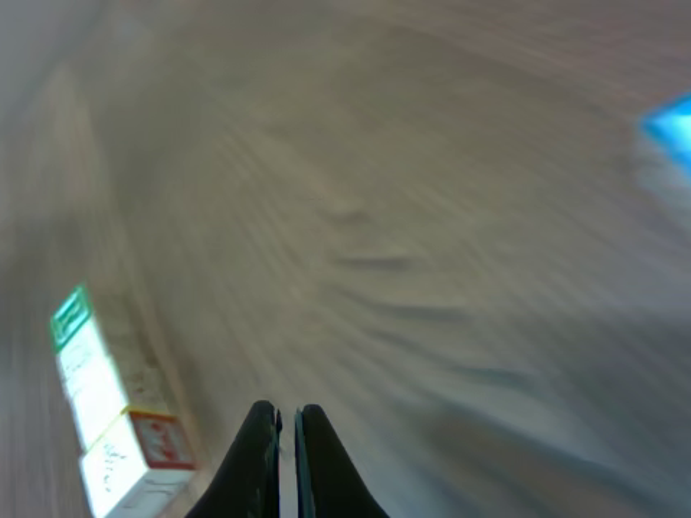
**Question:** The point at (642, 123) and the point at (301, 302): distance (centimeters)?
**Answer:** 14.2 centimeters

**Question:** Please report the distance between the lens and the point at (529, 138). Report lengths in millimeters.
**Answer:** 185 millimeters

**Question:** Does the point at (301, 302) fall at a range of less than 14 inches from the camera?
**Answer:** yes

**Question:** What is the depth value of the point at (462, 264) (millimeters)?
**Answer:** 178 millimeters

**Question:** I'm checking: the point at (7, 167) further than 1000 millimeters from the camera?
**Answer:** no

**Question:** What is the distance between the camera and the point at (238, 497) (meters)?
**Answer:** 0.060 meters

